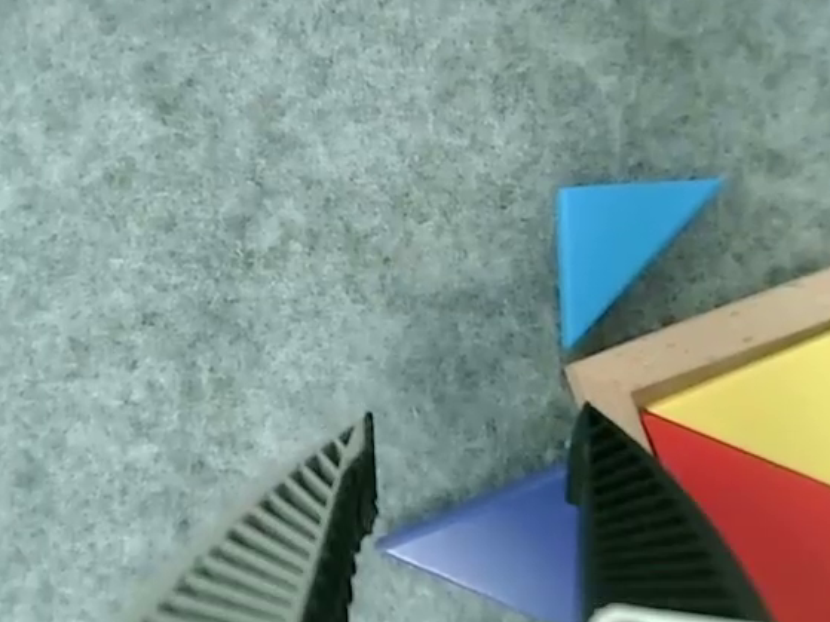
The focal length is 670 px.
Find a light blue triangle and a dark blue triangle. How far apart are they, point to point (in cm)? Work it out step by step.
Light blue triangle: pixel (609, 236), depth ≈ 14.1 cm
Dark blue triangle: pixel (512, 548), depth ≈ 14.4 cm
Offset across the image ≈ 6.9 cm
Depth offset = 14.4 − 14.1 = 0.3 cm
Total distance = √(offset across the image² + depth offset²) = √(6.9² + 0.3²) = 6.9 cm
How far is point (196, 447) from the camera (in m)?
0.160
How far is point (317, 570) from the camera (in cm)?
9.2
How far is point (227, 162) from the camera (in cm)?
16.2
